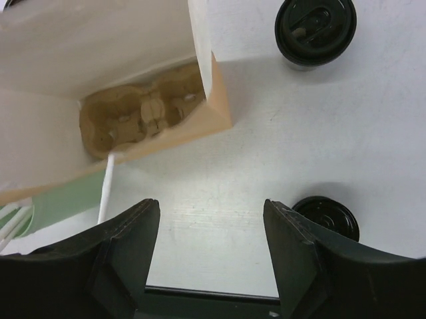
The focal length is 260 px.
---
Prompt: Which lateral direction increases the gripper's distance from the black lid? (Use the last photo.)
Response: Left.

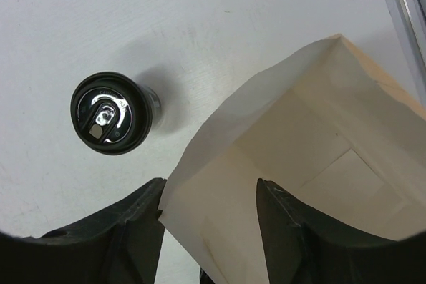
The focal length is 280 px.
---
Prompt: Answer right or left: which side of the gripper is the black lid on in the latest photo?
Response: Left.

